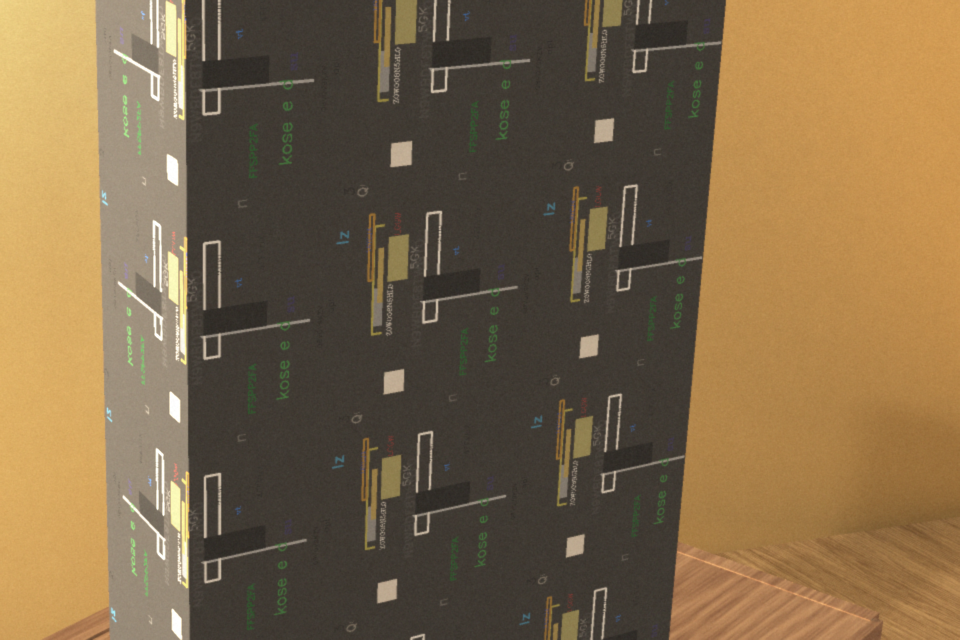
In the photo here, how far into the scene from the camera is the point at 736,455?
408.0 cm

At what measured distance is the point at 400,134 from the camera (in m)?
0.531

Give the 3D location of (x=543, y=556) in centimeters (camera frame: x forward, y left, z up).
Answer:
(60.7, -2.0, -7.3)

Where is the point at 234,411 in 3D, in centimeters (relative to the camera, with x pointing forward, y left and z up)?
(53.2, 6.6, -2.5)

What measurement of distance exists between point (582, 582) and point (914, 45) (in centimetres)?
343.9

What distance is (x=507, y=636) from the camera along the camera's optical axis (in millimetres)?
610

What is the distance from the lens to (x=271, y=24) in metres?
0.501

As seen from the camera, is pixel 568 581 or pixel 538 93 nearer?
pixel 538 93

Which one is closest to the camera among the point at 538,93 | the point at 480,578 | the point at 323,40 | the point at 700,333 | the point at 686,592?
the point at 323,40

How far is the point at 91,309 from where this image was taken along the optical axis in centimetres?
344.0

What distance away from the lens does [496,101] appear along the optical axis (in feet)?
1.784

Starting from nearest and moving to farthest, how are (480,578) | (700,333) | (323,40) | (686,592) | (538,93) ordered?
(323,40) → (538,93) → (480,578) → (686,592) → (700,333)

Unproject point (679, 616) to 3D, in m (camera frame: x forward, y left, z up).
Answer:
(0.754, -0.076, -0.114)

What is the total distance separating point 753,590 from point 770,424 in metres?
3.348

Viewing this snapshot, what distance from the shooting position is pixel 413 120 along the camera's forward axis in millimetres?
532

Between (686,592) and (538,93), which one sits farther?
(686,592)

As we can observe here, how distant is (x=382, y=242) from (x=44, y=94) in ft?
9.349

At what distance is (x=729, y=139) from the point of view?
3811 millimetres

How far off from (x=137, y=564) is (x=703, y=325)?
340.5cm

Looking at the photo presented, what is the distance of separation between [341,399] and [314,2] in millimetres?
113

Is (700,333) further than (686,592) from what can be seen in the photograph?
Yes

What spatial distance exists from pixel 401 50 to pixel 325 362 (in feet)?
0.290

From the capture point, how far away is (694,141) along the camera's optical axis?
585mm
